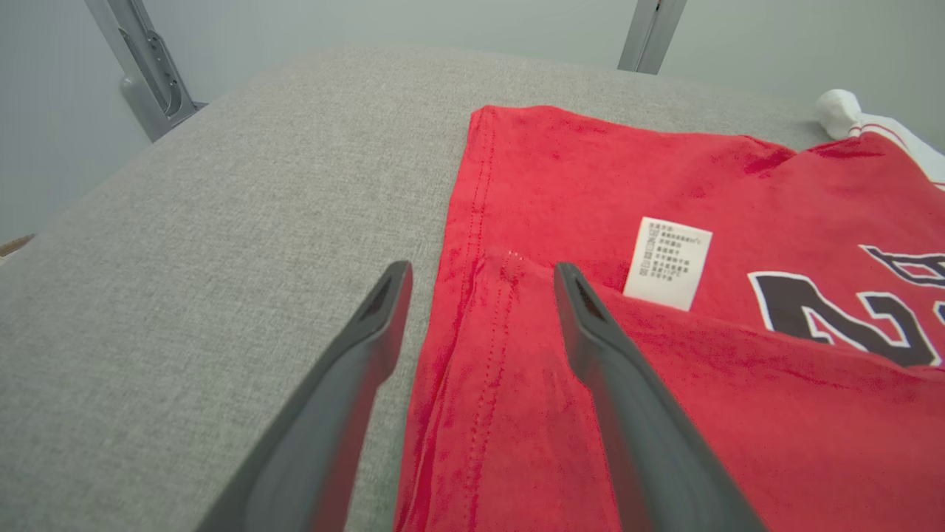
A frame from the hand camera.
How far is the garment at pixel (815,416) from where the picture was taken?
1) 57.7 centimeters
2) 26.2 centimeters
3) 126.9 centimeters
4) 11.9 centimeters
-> 4)
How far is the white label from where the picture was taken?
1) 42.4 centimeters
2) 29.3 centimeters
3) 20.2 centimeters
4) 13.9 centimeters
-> 4)
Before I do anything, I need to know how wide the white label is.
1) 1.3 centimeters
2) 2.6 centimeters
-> 2)
